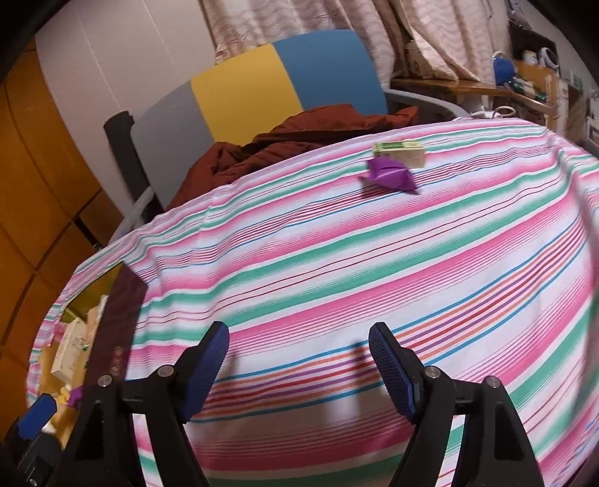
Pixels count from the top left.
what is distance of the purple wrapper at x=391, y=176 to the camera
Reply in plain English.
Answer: The purple wrapper at x=391, y=176 has a depth from the camera of 22.6 cm.
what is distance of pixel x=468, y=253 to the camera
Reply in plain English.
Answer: Pixel x=468, y=253 has a depth from the camera of 15.7 cm.
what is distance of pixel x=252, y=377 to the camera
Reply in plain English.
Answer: Pixel x=252, y=377 has a depth from the camera of 14.7 cm.
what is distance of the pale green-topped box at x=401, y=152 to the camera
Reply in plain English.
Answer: The pale green-topped box at x=401, y=152 has a depth from the camera of 25.5 cm.
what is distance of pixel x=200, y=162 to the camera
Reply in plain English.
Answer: Pixel x=200, y=162 has a depth from the camera of 54.5 cm.
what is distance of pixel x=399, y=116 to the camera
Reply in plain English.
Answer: Pixel x=399, y=116 has a depth from the camera of 47.4 cm.
